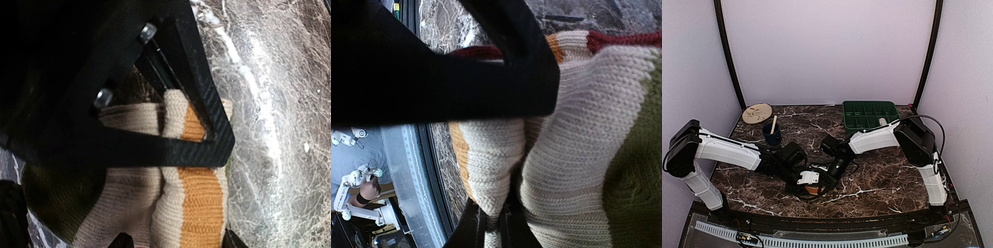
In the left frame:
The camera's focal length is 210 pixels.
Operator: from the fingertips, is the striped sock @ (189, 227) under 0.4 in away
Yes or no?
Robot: no
